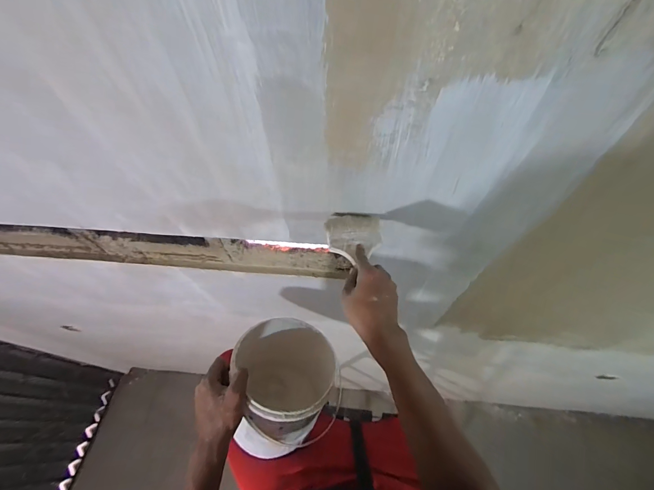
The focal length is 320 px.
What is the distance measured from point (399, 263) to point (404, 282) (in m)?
0.094

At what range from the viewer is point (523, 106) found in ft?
1.268

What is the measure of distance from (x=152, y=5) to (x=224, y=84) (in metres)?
0.098

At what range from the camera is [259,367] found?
2.194 ft

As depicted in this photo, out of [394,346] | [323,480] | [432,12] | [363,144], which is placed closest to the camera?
[432,12]

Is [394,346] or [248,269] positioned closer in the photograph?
[394,346]

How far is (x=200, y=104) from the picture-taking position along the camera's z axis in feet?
1.390

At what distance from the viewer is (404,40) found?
1.090 feet

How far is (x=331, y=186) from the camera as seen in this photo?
21.33 inches

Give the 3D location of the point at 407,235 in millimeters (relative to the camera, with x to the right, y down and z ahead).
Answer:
(167, -20, 657)

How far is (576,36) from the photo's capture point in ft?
1.040

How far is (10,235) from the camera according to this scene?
2.907 feet

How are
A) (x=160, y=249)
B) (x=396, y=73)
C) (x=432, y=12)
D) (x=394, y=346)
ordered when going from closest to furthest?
(x=432, y=12) < (x=396, y=73) < (x=394, y=346) < (x=160, y=249)

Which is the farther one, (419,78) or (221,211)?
(221,211)

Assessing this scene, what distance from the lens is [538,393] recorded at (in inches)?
74.63

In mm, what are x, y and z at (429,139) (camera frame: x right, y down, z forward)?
(143, -148, 441)

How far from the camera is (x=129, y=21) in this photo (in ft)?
1.121

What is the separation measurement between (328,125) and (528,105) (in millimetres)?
247

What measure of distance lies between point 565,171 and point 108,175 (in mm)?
766

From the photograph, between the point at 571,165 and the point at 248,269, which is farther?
the point at 248,269

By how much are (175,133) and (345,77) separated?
26.9 cm

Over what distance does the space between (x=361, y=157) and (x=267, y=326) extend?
0.360m

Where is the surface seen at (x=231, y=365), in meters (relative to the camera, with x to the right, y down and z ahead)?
(-0.157, 0.197, 0.520)
